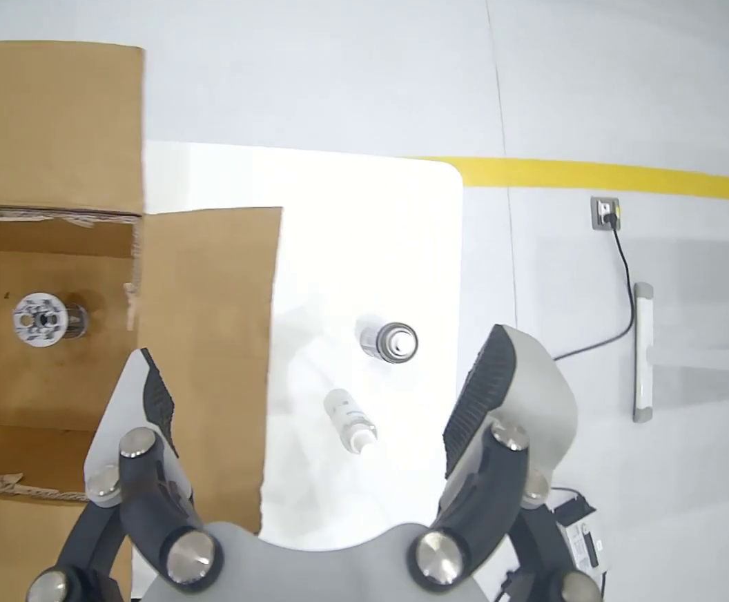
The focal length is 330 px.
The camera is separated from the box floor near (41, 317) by 312mm.
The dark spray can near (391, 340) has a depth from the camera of 350mm.
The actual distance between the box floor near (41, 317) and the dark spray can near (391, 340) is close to 368mm.
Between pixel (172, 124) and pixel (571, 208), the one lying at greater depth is pixel (571, 208).
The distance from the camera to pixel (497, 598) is 998mm.
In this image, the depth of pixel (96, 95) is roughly 225mm.
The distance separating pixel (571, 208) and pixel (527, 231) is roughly 198mm.
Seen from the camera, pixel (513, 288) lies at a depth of 1106mm.
